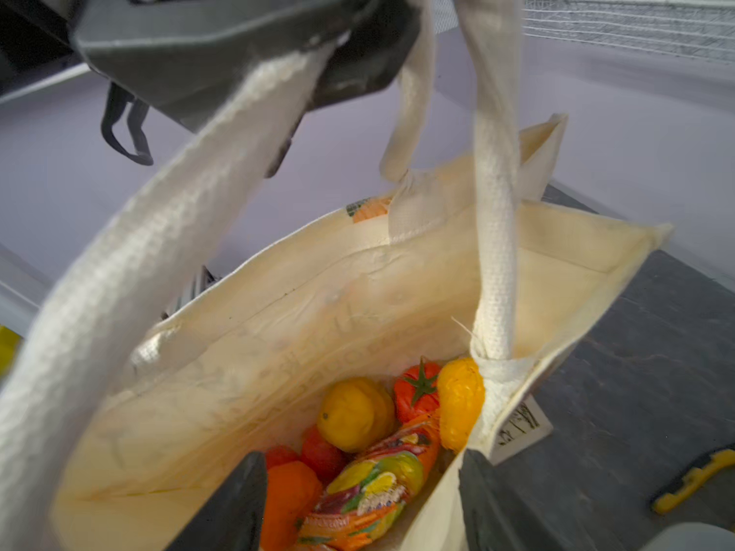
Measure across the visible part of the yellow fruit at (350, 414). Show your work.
True span ≈ 7.8 cm
Endpoints: (320, 432), (388, 394)
Span in pixels = sqrt((388 - 320)^2 + (432 - 394)^2) = 78 px
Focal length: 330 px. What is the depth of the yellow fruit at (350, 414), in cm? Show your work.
Depth = focal length * true span / span in pixels = 330 * 7.8 / 78 = 33.0 cm
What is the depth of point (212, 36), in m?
0.065
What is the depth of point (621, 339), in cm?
40.2
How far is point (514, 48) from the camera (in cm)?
8.2
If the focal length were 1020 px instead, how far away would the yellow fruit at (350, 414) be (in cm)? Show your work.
Depth = focal length * true span / span in pixels = 1020 * 7.8 / 78 = 102.0 cm
